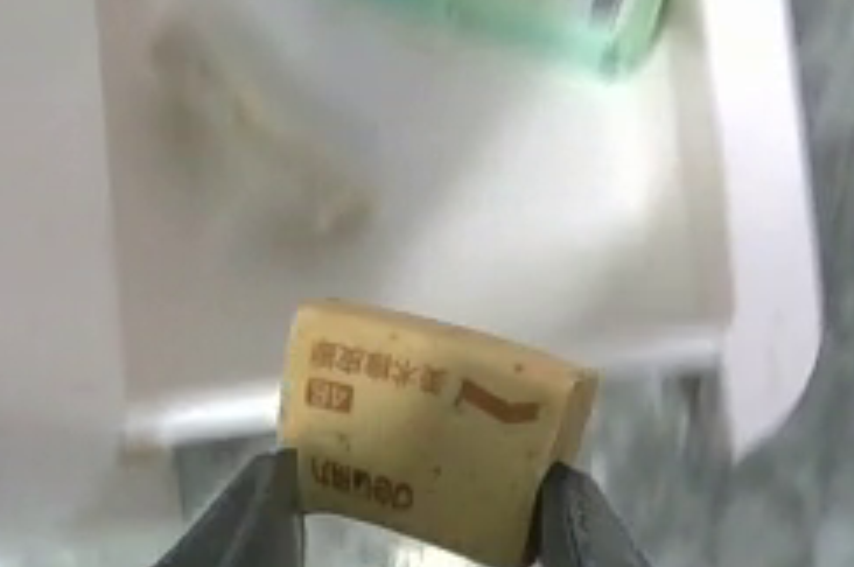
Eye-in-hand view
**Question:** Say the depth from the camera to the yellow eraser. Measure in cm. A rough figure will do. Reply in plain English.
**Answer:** The yellow eraser sits 15 centimeters from the camera.

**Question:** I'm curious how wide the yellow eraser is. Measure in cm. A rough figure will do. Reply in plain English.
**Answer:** The yellow eraser measures 3 centimeters across.

